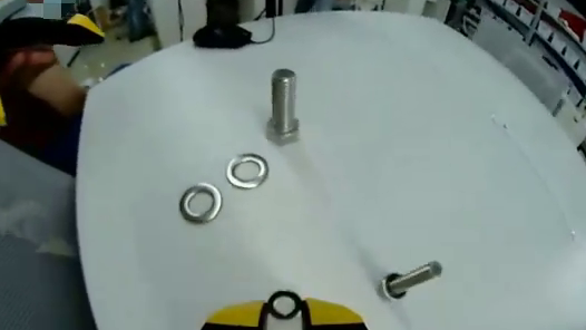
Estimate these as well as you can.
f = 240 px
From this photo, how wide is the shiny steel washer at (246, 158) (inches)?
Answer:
1.4 in
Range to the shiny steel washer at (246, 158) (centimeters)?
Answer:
20.8 cm
